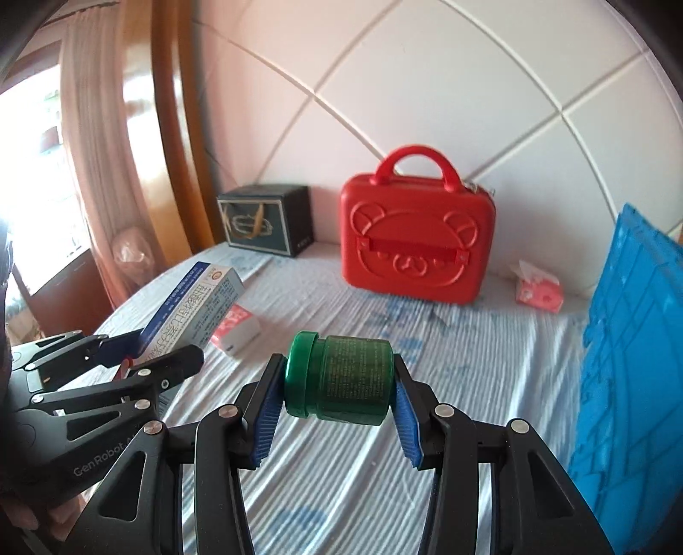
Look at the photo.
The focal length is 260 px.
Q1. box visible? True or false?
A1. true

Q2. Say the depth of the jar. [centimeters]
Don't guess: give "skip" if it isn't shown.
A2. 9.4 centimeters

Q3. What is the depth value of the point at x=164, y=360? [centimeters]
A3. 11.5 centimeters

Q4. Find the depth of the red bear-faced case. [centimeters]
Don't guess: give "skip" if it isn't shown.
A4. 44.7 centimeters

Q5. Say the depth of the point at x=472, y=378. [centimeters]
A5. 36.2 centimeters

